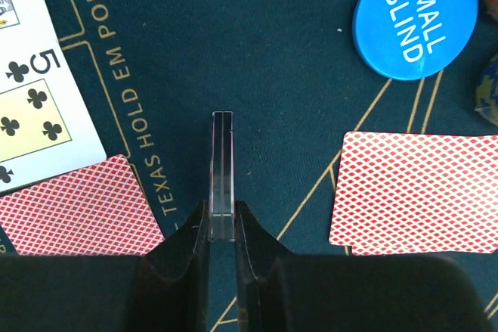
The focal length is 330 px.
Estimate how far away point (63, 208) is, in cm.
18.1
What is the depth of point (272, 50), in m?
0.15
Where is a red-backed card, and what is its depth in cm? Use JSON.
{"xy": [78, 215], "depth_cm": 18.2}
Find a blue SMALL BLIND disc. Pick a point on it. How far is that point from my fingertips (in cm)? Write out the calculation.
Where the fingertips would meet: at (224, 204), depth ~ 14.9 cm
Blue SMALL BLIND disc: at (416, 20), depth ~ 13.7 cm
Ahead = object depth - fingertip depth = 13.7 - 14.9 = -1.2 cm
Right of the fingertips ~ 8.2 cm
Down from the fingertips ~ -7.9 cm
Straight-line distance = sqrt(ahead**2 + right**2 + down**2) = sqrt((-1.2)**2 + 8.2**2 + (-7.9)**2) = 11.4 cm
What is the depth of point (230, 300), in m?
0.19
